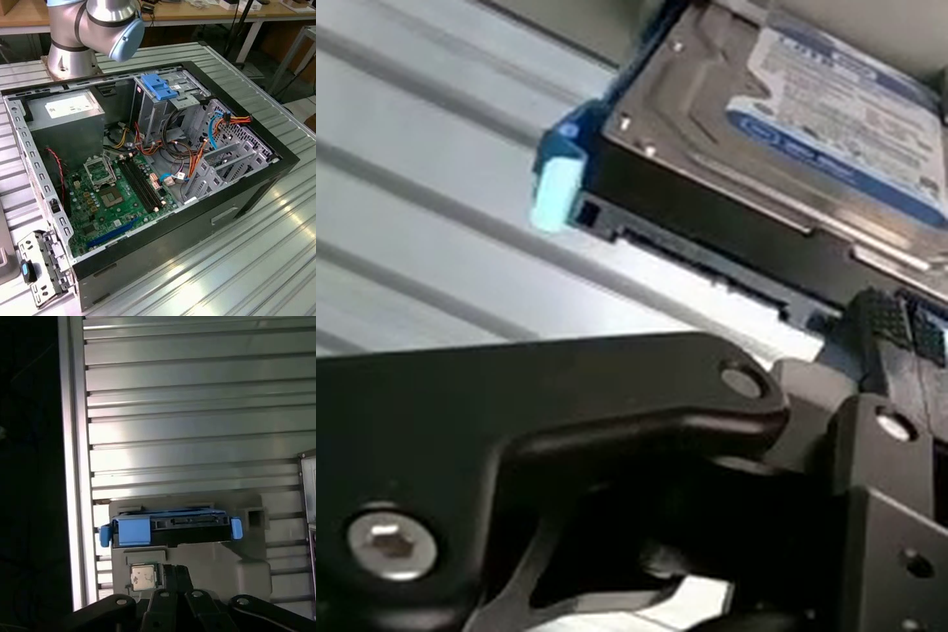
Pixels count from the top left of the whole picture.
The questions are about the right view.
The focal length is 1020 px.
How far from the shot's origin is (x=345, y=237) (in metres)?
0.416

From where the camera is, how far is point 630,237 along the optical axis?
0.712ft

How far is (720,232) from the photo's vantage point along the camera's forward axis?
0.211m

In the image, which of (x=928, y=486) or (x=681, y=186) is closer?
(x=928, y=486)

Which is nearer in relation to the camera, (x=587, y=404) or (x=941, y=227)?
(x=587, y=404)

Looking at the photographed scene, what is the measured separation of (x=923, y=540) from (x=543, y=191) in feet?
0.409

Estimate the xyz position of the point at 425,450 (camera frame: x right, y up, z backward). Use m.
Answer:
(-0.016, -0.011, -0.086)

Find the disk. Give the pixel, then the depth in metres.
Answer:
(813, 137), 0.247 metres

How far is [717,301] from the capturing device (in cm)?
39.5

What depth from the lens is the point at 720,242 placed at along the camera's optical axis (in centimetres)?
21.2

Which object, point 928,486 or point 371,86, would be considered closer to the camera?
point 928,486

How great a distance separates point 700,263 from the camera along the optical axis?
21.6 cm

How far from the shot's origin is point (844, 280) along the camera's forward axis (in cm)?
21.0

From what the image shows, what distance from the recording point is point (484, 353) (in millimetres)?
101

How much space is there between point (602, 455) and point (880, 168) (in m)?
0.168

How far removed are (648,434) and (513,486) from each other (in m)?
0.016

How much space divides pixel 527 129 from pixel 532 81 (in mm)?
18

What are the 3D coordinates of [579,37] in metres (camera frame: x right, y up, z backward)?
(-0.016, 0.091, -0.356)
